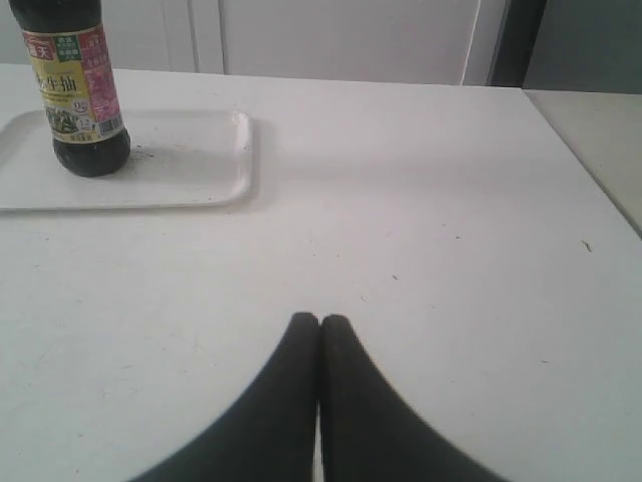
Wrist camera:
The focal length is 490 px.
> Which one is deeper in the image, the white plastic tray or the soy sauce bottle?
Between the soy sauce bottle and the white plastic tray, the greater distance from the camera belongs to the white plastic tray.
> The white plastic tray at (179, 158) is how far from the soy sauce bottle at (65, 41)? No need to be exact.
Straight-line distance, the soy sauce bottle at (65, 41) to the white plastic tray at (179, 158): 6 in.
